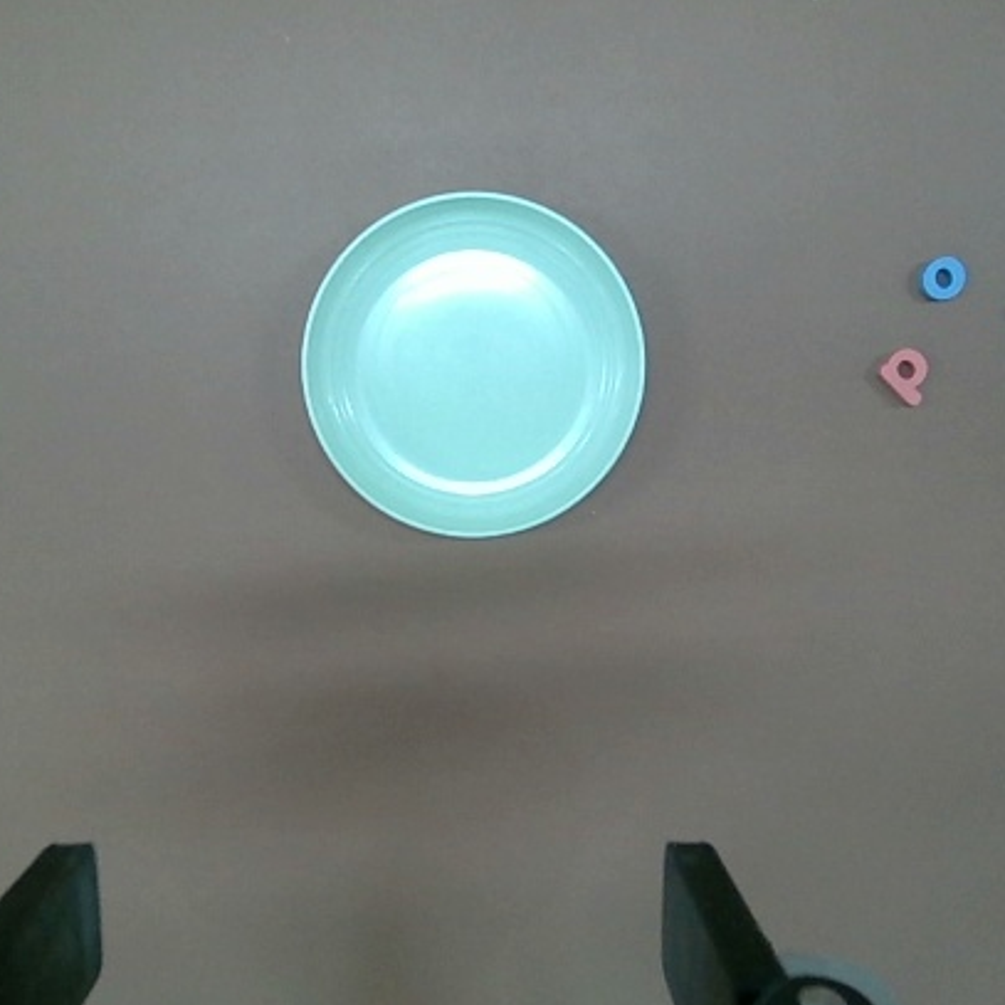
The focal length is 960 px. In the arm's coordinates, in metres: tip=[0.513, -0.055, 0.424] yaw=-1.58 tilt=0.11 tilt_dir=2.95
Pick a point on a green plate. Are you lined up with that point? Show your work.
Green plate: pixel (472, 356)
Where the gripper would land: (441, 469)
Offset right in the picture ≈ 0.019 m
Offset up in the picture ≈ 0.067 m
Picture right, in the arm's axes = (cos(yaw), sin(yaw)) = (cos(-1.58), sin(-1.58)) = (-0.009, -1.000)
Picture up, in the arm's axes = (-sin(yaw), cos(yaw)) = (1.000, -0.009)
Move = offset right · picture right + offset up · picture up = 0.019 · (-0.009, -1.000) + 0.067 · (1.000, -0.009) = (0.067, -0.020) m
Goal = tip + move = (0.513, -0.055) + (0.067, -0.020) = (0.580, -0.075) m
Distance to move = √(0.067² + (-0.020)²) = 0.070 m
Lined up (within 0.02 m)? 0.070 ≥ 0.02, so no
